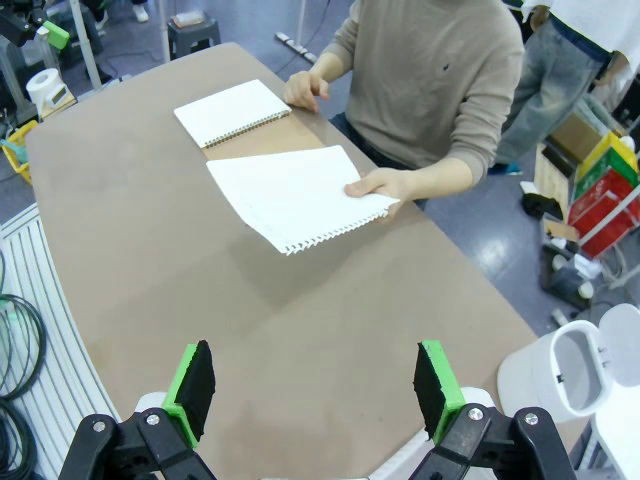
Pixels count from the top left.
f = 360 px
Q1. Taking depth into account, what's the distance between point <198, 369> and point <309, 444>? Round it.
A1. 37 centimeters.

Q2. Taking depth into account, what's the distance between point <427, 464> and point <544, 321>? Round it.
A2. 192 centimeters.

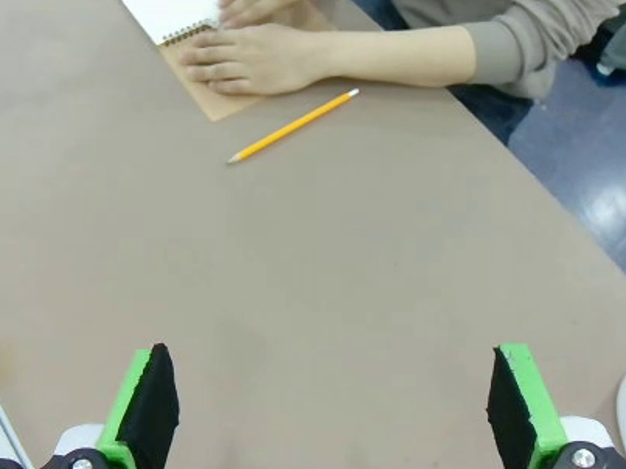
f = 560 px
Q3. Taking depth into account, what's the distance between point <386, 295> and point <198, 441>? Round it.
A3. 22 centimeters.

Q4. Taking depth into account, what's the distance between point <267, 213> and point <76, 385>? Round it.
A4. 25 centimeters.

